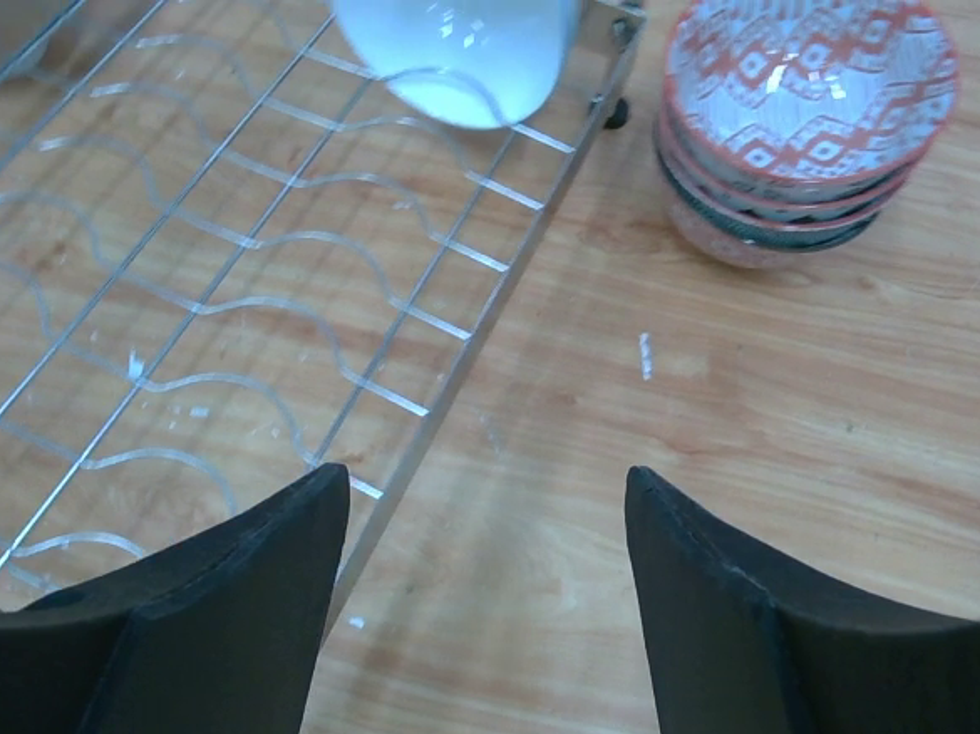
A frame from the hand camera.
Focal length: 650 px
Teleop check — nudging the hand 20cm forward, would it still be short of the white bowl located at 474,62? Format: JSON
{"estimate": true}
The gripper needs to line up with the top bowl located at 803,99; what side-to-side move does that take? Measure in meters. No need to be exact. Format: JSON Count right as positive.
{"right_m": 0.15}
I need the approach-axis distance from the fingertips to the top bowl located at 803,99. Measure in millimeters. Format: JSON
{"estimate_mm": 235}
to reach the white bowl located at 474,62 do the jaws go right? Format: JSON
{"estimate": false}
